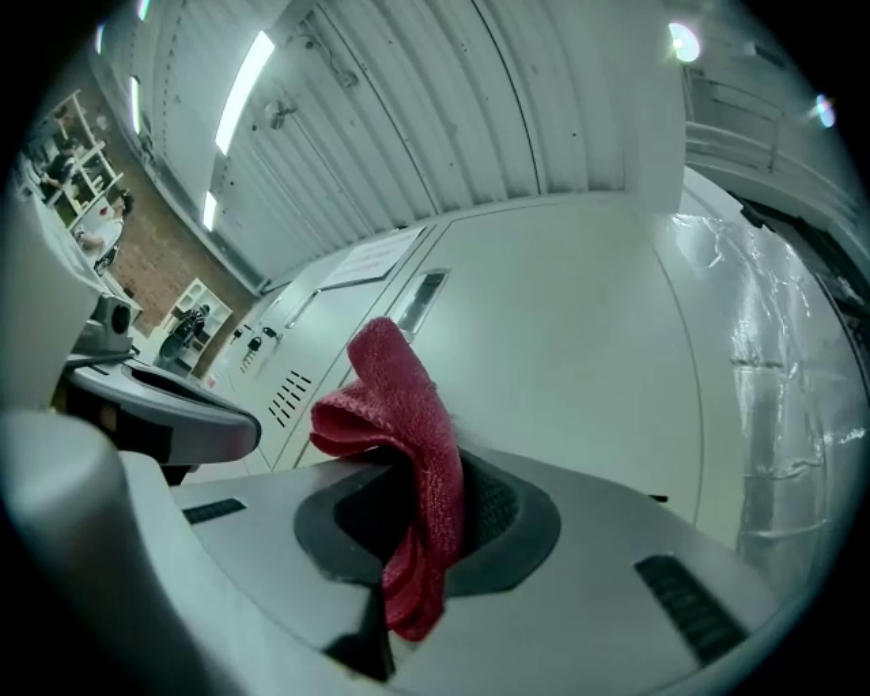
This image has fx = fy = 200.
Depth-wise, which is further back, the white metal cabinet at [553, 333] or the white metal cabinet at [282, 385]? Looks like the white metal cabinet at [282, 385].
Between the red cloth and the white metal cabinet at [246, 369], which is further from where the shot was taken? The white metal cabinet sits farther back.
